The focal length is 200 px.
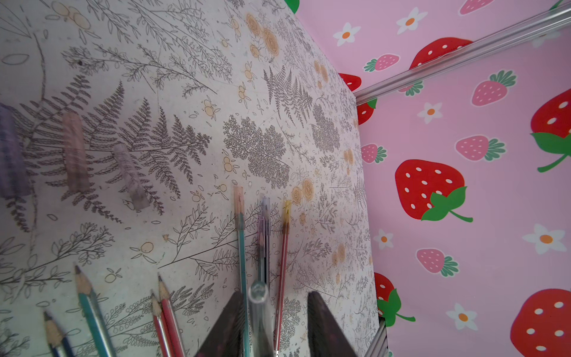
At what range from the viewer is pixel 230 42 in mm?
252

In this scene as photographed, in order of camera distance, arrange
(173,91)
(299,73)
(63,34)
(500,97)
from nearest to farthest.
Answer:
(63,34) < (173,91) < (299,73) < (500,97)

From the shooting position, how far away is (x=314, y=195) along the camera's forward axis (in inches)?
14.54

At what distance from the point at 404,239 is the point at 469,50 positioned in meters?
0.52

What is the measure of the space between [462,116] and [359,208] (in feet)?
1.23

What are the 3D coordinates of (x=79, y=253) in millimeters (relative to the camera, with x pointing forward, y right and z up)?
(125, -125, -40)

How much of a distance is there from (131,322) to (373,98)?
0.81 meters

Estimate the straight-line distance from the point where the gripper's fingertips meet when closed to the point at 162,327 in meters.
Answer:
0.12

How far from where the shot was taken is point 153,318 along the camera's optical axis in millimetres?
150

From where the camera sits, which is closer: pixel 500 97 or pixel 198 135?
pixel 198 135

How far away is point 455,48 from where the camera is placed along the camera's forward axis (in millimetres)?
557

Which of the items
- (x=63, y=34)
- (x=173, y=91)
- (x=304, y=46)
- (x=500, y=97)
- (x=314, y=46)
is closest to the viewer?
(x=63, y=34)

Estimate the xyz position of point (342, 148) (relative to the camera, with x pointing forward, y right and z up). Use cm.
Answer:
(51.6, 16.5, 8.9)

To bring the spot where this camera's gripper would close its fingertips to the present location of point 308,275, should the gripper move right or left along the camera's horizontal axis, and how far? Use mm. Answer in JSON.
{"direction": "right", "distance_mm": 48}

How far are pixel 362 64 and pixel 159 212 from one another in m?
0.66

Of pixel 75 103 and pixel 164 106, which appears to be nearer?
pixel 75 103

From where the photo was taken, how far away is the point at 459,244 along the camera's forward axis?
21.31 inches

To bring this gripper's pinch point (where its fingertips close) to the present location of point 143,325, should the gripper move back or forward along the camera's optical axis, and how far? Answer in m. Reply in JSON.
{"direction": "forward", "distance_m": 0.049}

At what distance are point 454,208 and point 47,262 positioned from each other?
0.76 metres

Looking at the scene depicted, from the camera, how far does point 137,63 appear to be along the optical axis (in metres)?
0.17

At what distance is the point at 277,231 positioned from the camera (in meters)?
0.28

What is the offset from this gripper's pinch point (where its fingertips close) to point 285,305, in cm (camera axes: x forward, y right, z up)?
(17.1, 0.9, -9.9)

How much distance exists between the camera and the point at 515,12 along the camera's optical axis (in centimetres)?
46.7

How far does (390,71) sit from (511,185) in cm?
42.1

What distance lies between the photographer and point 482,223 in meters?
0.52

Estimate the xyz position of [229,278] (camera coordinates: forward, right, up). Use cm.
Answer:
(20.5, -5.0, -9.0)

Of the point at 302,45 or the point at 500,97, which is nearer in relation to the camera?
the point at 302,45
